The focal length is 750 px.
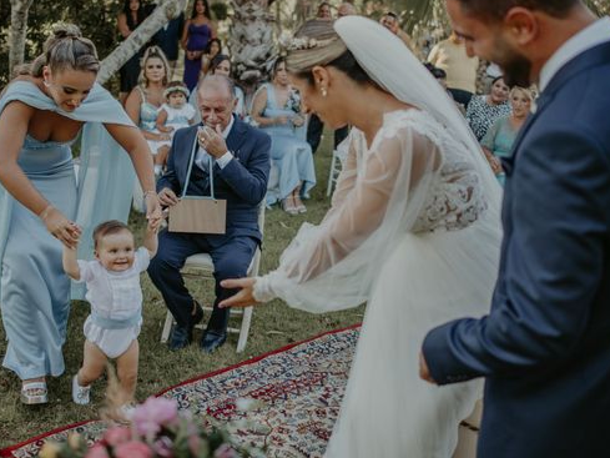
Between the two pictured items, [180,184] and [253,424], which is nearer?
[253,424]

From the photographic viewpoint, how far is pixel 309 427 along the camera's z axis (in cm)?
400

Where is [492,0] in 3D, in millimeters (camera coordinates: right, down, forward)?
(379, -463, 1508)

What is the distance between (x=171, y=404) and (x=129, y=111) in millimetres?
6196

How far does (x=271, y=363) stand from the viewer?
4.69 meters

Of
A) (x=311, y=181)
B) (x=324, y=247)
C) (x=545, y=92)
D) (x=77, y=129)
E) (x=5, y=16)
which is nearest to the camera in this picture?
(x=545, y=92)

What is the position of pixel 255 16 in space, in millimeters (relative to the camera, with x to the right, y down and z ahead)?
(-663, -2821, 9904)

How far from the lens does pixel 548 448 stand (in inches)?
63.8

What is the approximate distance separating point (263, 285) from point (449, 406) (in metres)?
0.74

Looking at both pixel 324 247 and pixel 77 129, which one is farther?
pixel 77 129

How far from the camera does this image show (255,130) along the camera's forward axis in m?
4.95

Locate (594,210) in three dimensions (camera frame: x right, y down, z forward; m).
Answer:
(0.53, -0.03, 1.36)

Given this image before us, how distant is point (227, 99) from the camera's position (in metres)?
4.82

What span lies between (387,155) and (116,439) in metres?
1.15

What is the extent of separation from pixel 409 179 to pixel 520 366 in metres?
0.91

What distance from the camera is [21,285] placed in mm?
3928

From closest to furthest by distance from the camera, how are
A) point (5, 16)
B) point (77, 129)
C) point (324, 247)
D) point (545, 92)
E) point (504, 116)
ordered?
point (545, 92) < point (324, 247) < point (77, 129) < point (504, 116) < point (5, 16)

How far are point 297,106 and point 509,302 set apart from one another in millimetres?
7418

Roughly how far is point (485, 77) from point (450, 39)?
165 inches

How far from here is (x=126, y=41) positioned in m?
8.21

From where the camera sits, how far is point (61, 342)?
165 inches

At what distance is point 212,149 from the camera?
14.8 feet

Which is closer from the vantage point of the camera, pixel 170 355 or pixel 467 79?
pixel 170 355
